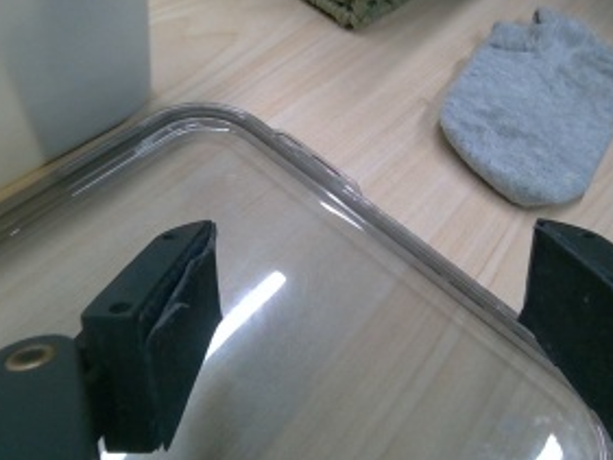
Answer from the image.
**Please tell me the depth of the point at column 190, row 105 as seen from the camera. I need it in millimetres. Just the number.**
188

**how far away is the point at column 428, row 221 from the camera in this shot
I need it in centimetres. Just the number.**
18.1

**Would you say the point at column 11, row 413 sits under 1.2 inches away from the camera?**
no

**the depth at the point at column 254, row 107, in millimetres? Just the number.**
197

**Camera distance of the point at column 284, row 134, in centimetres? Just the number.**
18.9

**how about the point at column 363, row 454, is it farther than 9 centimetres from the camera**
yes

